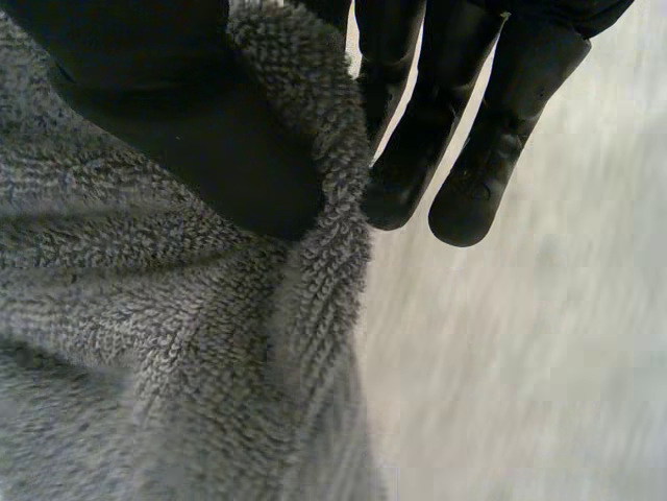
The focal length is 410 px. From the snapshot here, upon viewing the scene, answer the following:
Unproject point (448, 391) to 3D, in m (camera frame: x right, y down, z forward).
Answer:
(0.159, 0.193, 0.547)

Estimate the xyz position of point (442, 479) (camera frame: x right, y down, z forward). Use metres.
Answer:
(0.148, 0.304, 0.534)

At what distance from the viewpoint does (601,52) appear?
0.537 m

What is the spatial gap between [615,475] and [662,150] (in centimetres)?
38.9

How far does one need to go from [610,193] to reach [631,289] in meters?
0.121

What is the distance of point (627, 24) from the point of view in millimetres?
529

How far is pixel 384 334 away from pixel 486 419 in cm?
16.9

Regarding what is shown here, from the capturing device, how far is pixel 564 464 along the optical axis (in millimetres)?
487

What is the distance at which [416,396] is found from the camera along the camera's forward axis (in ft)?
1.844

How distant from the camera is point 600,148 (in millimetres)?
522

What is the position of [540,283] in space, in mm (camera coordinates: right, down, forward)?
(271, 47, 526)

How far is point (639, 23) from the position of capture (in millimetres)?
526

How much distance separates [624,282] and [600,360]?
99 mm

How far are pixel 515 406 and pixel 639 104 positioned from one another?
1.350ft

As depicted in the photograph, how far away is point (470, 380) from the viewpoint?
0.540 meters

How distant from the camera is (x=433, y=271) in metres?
0.579

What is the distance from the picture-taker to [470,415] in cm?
53.3

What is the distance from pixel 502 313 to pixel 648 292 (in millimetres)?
164
